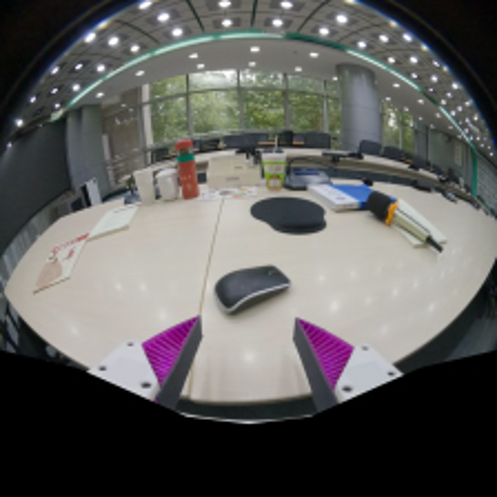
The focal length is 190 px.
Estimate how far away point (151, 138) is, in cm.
451.5
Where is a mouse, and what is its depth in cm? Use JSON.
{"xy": [236, 291], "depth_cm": 25.5}
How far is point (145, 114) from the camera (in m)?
3.96
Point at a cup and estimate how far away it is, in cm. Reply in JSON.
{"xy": [143, 178], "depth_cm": 61.6}
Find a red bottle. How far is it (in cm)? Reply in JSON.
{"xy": [187, 169], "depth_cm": 62.6}
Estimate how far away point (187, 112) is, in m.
4.27
